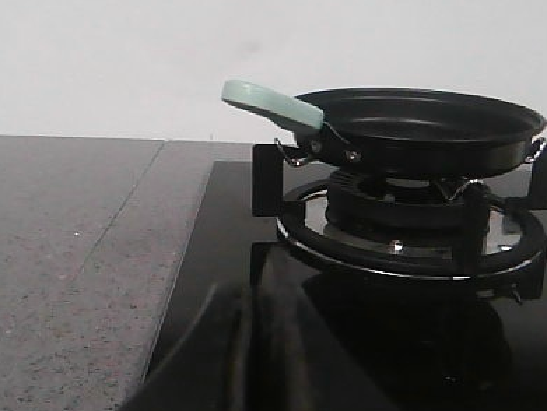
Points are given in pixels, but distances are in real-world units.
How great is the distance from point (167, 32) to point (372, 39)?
213mm

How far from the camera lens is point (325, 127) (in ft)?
1.256

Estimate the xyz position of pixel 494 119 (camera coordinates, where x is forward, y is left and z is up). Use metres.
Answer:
(0.483, -0.155, 0.061)

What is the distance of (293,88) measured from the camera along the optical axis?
724 millimetres

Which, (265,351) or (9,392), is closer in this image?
(265,351)

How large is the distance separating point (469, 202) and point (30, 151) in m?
0.461

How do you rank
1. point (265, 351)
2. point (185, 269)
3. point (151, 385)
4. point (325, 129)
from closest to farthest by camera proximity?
point (151, 385) < point (265, 351) < point (325, 129) < point (185, 269)

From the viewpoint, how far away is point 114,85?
72.2 centimetres

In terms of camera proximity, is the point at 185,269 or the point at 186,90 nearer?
the point at 185,269

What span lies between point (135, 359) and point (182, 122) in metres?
0.447

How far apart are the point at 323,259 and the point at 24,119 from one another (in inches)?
17.78

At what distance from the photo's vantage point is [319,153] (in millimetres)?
408

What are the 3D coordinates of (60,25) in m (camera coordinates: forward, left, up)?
(0.698, 0.219, 0.185)

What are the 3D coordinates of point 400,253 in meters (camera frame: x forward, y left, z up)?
(0.418, -0.077, -0.029)

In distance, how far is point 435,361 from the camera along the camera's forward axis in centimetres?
32.3

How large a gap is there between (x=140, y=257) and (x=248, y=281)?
0.078 metres

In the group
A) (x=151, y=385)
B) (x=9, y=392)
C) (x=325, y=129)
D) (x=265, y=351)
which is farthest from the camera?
(x=325, y=129)

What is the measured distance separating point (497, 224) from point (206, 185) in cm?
24.2

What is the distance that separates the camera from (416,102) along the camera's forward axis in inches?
20.49

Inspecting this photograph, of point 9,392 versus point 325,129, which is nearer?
point 9,392

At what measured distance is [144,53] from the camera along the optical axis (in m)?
0.710

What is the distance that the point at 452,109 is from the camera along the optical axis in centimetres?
51.1

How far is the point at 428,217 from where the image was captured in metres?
0.422
